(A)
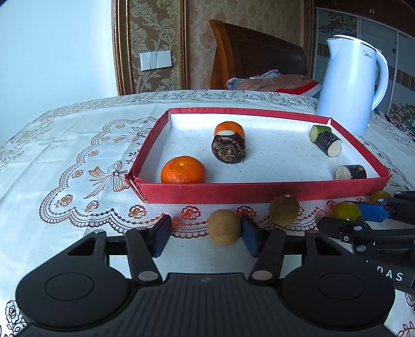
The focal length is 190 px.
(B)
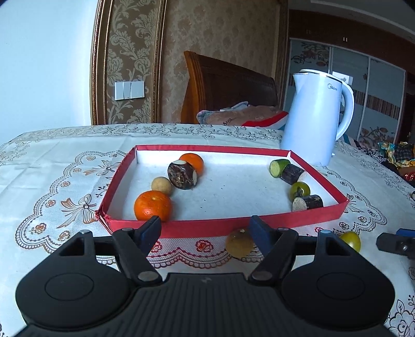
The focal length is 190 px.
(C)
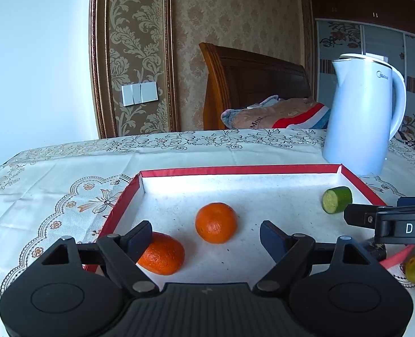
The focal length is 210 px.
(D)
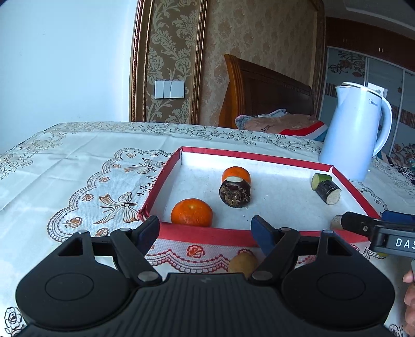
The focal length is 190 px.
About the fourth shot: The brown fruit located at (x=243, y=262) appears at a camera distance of 154 mm.
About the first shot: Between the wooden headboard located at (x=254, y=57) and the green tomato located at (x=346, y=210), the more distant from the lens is the wooden headboard.
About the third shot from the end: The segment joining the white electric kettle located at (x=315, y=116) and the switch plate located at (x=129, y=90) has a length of 834 mm.
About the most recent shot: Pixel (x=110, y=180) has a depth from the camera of 289 mm.
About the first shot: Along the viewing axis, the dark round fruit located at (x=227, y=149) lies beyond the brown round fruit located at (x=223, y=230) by 96 mm.
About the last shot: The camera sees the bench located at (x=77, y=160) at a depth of 333 mm.
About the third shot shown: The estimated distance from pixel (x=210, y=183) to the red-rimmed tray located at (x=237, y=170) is 42 mm.
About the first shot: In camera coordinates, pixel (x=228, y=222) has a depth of 135 mm.
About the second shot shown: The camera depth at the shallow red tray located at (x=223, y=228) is 193 mm.
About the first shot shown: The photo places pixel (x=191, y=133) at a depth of 312 mm.
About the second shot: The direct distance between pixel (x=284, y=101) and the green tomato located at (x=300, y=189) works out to 3537 mm.
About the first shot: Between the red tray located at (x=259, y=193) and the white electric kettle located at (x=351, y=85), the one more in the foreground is the red tray.
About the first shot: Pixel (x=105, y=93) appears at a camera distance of 747 mm.
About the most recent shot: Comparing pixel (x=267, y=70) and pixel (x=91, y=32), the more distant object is pixel (x=267, y=70).
